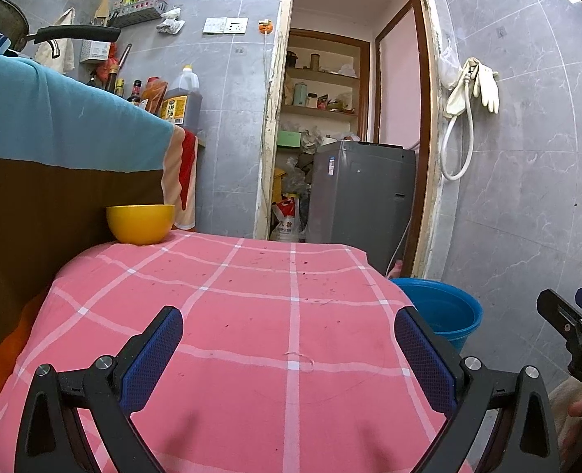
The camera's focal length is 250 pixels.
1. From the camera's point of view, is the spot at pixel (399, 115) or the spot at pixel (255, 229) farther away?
the spot at pixel (399, 115)
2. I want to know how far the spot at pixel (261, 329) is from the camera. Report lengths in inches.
8.7 inches
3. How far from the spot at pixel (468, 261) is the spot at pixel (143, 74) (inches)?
60.0 inches
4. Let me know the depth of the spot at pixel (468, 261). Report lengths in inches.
33.6 inches
